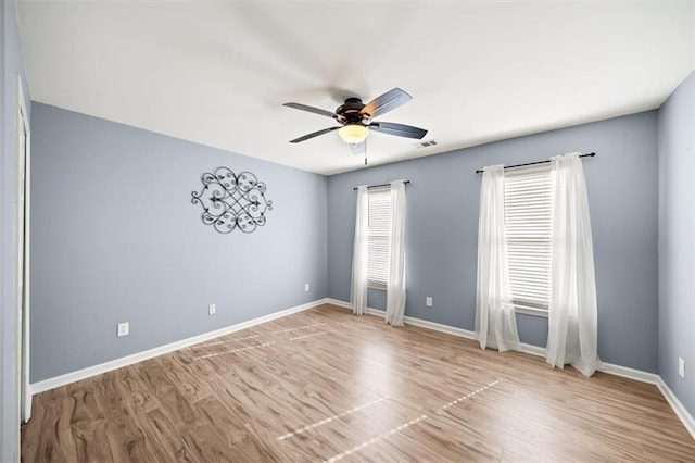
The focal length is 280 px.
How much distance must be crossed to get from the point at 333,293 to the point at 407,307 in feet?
5.43

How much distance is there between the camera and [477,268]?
3691 millimetres

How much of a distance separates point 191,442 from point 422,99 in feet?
10.5

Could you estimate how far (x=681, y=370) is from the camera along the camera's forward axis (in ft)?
7.14

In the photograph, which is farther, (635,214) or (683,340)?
(635,214)

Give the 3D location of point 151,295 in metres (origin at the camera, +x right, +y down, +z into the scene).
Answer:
(-2.26, 0.73, 3.21)

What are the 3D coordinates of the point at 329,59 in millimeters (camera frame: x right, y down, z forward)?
(-124, -1189, 1921)

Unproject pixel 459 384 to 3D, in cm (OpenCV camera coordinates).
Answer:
(107, 145, 264)

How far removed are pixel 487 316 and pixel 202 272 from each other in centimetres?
372

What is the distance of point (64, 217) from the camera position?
2654 millimetres

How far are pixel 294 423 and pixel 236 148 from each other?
3.35 metres

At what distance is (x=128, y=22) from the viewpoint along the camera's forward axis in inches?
62.9

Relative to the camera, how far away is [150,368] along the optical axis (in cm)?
290

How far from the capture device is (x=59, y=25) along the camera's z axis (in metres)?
1.62

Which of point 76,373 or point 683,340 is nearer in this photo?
point 683,340

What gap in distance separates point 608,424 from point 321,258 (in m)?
4.35

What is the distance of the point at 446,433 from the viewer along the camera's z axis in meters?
1.99

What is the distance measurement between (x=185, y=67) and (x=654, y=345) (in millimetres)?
4728

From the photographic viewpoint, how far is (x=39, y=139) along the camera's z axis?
254cm

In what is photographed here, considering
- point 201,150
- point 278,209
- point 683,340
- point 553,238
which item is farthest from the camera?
point 278,209

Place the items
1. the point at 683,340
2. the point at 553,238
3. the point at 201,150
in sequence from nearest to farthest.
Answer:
the point at 683,340 → the point at 553,238 → the point at 201,150

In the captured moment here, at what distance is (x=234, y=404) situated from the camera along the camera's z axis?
7.60 feet

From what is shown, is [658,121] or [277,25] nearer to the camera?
[277,25]
